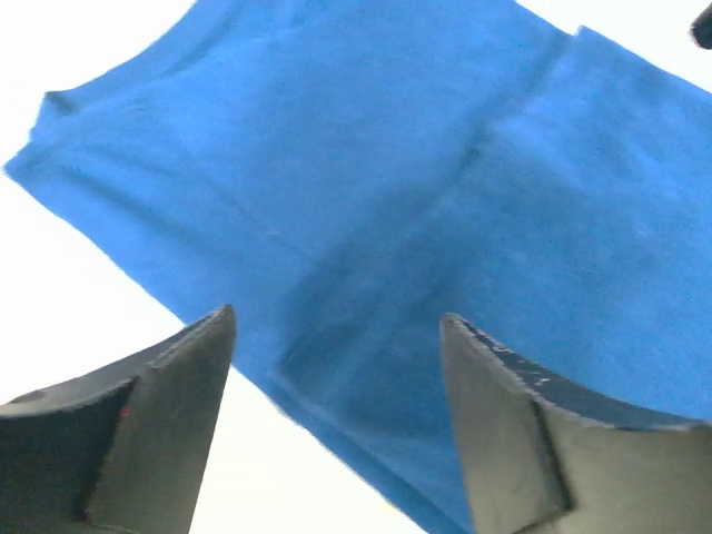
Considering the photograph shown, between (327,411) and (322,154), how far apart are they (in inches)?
5.10

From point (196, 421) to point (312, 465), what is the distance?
10.6 centimetres

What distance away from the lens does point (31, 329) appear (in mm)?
219

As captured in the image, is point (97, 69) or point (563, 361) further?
point (97, 69)

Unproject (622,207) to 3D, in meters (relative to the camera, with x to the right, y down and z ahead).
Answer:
(0.135, -0.032, 0.218)

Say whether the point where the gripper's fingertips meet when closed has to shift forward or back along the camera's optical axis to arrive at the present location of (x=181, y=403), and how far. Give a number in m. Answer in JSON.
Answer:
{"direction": "back", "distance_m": 0.044}

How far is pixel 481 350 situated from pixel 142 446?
78mm

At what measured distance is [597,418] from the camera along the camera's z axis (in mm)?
63

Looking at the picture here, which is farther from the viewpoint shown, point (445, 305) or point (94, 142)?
point (94, 142)

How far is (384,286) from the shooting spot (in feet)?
0.69

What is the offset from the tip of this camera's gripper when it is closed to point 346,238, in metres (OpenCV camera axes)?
(0.002, -0.033, 0.071)

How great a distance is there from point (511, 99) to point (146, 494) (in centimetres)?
23.4

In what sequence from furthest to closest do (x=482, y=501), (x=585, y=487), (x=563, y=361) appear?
(x=563, y=361) → (x=482, y=501) → (x=585, y=487)

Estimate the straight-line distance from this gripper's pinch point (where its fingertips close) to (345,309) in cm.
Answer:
6.0

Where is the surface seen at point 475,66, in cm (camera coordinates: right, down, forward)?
(6.6, -11.0, 23.4)

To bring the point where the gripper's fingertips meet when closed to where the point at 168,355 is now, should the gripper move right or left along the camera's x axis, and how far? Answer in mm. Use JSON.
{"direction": "left", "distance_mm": 37}

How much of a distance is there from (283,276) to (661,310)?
18.6cm

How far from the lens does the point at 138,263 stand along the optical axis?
0.22 meters

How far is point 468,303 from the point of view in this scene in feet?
0.68

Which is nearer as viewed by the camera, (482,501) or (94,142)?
(482,501)

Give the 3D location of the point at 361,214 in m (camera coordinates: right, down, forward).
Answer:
(0.003, -0.028, 0.222)

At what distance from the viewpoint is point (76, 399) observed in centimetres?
7.3

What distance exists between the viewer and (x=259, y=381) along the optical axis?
0.692ft

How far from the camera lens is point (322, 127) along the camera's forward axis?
23.1 cm

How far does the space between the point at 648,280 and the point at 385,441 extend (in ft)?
0.49

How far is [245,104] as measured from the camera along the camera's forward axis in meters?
0.23

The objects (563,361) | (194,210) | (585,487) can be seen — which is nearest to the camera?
(585,487)
